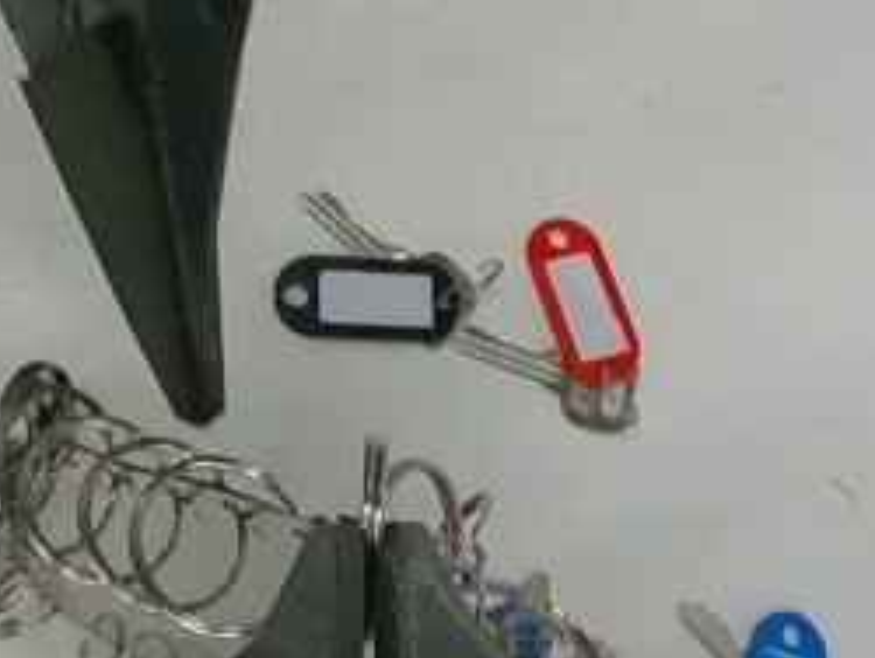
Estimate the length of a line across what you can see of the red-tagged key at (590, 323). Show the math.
True span ~ 4.9 cm
Endpoints: (553, 217), (613, 386)
Span in pixels = sqrt((613 - 553)**2 + (386 - 217)**2) = 179 px
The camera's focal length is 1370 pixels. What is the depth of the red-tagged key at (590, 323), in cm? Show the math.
Distance = focal length * true span / span in pixels = 1370 * 4.9 / 179 = 37.5 cm
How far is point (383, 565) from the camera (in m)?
0.13
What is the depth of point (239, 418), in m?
0.34
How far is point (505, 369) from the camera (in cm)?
35.8
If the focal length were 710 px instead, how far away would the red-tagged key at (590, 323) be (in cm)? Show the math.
Distance = focal length * true span / span in pixels = 710 * 4.9 / 179 = 19.4 cm
